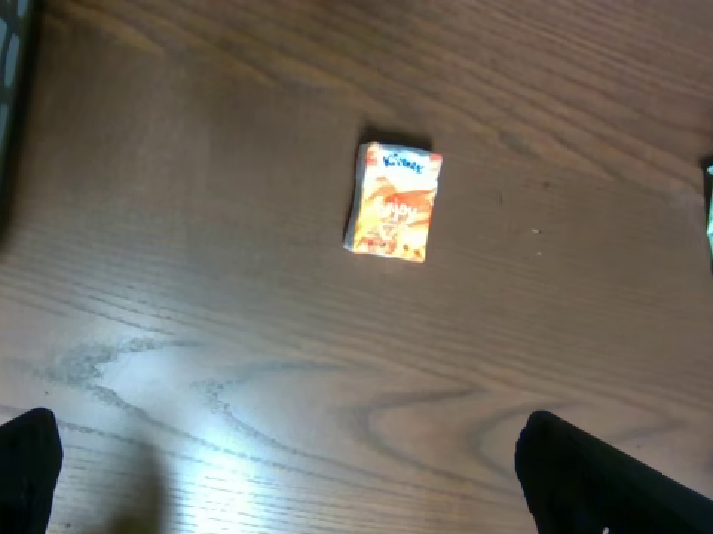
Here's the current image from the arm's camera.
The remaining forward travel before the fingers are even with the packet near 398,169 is 9 in.
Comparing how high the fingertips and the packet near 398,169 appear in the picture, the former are lower.
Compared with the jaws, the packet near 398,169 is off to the right.
